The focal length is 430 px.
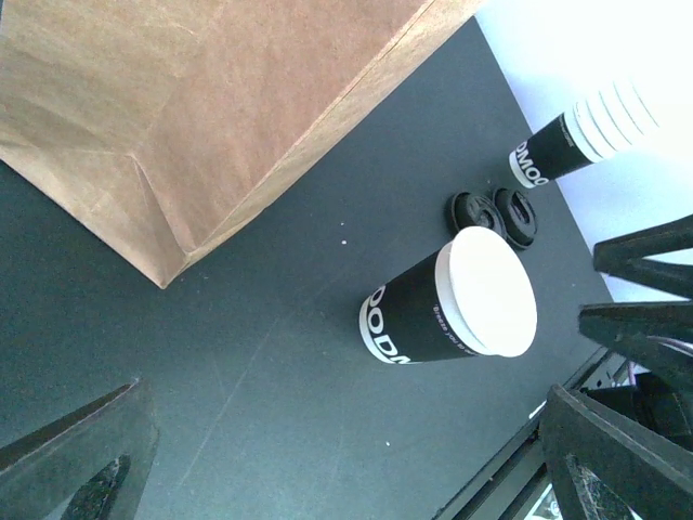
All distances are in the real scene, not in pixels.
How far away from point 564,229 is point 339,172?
440mm

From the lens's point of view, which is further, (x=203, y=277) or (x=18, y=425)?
(x=203, y=277)

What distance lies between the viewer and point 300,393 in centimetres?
28.8

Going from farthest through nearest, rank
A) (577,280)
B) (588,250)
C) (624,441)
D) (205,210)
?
(588,250)
(577,280)
(205,210)
(624,441)

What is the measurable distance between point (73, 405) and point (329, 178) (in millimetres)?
254

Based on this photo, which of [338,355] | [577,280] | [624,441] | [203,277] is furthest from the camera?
[577,280]

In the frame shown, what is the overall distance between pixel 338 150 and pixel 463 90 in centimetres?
31.1

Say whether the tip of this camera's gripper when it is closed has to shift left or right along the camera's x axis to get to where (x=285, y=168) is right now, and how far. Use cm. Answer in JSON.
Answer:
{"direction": "left", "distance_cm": 2.5}

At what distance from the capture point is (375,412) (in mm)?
320

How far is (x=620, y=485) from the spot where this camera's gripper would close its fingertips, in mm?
52

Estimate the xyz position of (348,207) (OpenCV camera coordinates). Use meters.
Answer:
(0.000, -0.050, 0.380)

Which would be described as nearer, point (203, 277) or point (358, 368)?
point (203, 277)

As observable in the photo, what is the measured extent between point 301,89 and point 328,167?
250 millimetres

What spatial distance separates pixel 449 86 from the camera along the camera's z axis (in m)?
0.588

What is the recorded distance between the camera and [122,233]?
0.241 m

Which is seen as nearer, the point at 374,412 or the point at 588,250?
the point at 374,412

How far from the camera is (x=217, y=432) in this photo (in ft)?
0.809

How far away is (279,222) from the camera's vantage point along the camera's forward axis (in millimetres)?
328

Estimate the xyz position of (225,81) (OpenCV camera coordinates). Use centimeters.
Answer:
(-4.6, -6.8, 15.9)

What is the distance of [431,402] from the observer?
1.177ft

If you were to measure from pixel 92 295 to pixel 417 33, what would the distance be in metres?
0.214

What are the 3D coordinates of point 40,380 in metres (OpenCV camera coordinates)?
(-0.150, 0.057, 0.205)

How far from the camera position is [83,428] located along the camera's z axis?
0.071 meters

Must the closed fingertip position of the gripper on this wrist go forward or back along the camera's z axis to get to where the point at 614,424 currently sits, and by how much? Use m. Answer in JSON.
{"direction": "back", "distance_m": 0.022}

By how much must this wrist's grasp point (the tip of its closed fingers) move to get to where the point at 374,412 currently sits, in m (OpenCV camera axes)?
(0.019, 0.079, 0.224)

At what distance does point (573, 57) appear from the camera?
0.702m

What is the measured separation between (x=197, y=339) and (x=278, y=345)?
5.6cm
